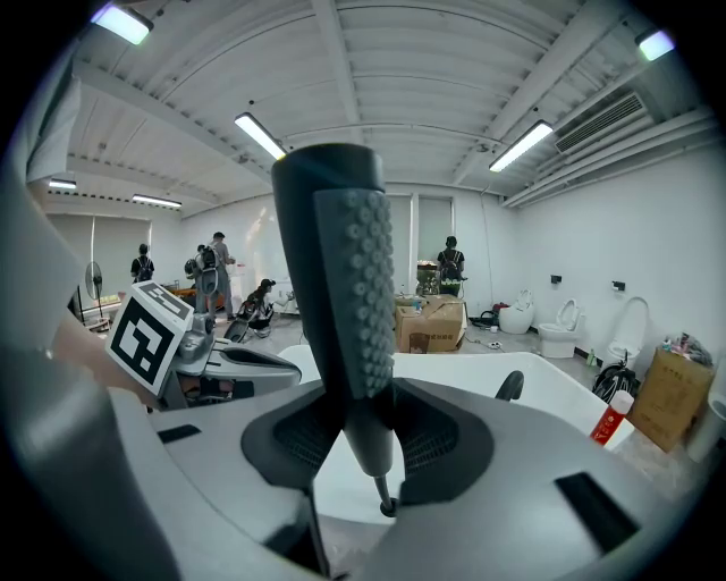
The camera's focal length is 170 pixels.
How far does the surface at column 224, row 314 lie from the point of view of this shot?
3.51 m.
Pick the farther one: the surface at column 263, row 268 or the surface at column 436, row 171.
Farther: the surface at column 263, row 268
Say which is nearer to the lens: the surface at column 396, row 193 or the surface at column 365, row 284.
the surface at column 365, row 284
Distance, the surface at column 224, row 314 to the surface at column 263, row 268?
Roughly 1.55 m in a straight line.
